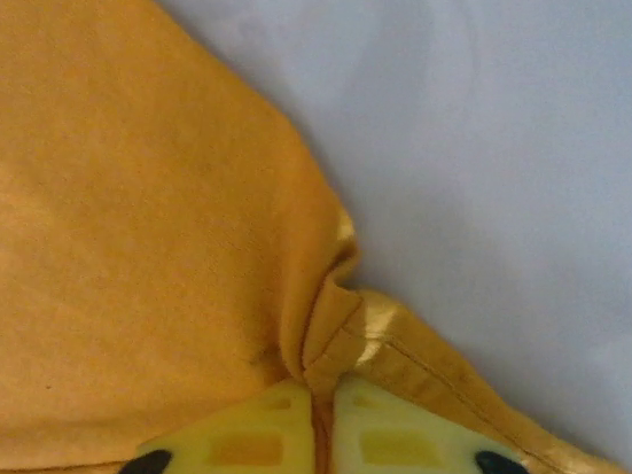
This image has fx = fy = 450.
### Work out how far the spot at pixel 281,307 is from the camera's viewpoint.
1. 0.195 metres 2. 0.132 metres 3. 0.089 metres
3

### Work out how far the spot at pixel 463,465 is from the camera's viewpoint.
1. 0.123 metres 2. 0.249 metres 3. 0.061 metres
3

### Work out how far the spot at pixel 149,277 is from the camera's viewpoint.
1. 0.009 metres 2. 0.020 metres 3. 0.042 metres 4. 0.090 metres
4

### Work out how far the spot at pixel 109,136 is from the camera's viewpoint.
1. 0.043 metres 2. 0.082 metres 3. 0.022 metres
2

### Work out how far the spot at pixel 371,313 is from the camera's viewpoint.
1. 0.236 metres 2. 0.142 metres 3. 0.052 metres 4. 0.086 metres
4

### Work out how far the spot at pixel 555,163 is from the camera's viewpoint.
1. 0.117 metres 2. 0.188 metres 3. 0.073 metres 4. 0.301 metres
3

